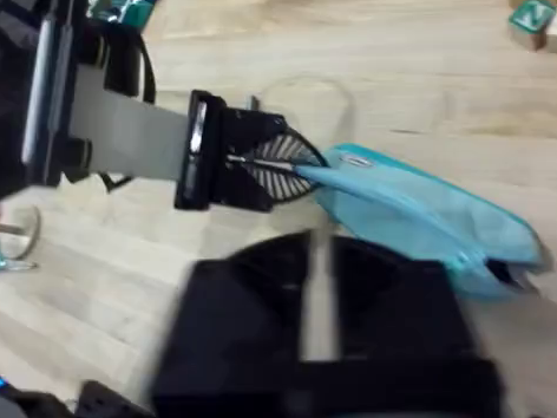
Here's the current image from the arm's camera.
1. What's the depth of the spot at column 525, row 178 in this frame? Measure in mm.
363 mm.
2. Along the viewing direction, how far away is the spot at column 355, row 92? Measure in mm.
486 mm.
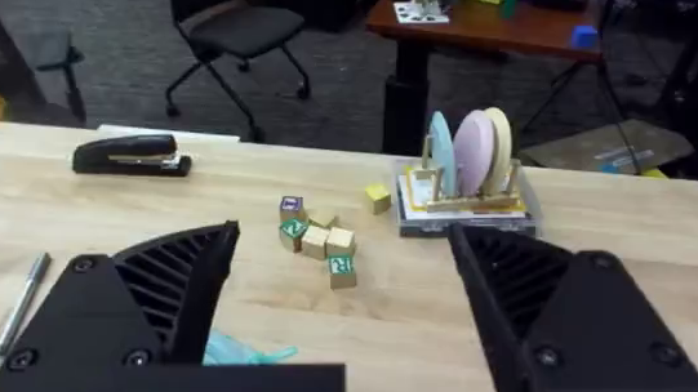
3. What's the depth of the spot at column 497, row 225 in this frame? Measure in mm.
634 mm.
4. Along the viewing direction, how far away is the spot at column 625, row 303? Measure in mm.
123 mm.
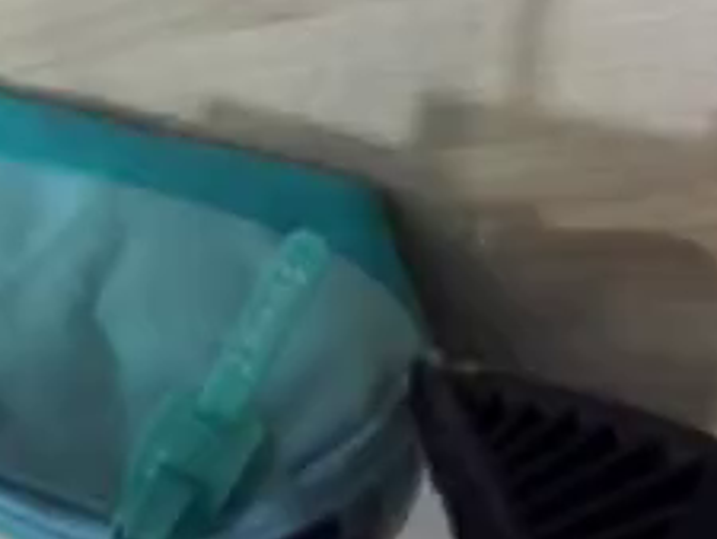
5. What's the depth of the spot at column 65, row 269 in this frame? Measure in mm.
226 mm.
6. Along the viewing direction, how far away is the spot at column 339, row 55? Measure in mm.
245 mm.
